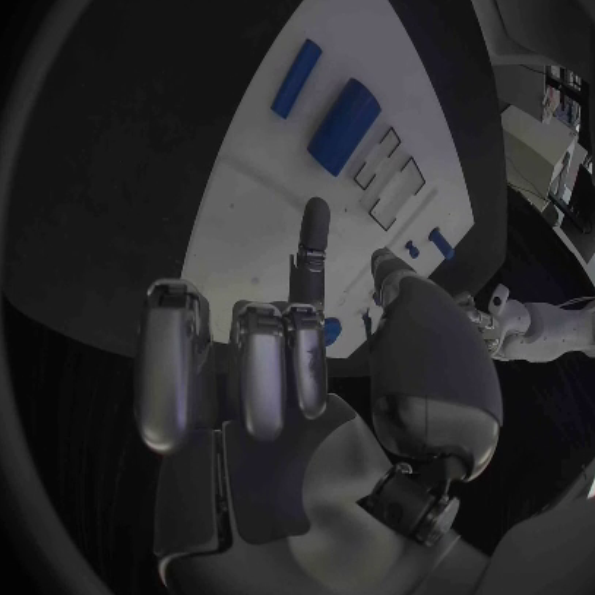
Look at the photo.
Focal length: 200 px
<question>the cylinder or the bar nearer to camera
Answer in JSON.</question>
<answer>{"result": "bar"}</answer>
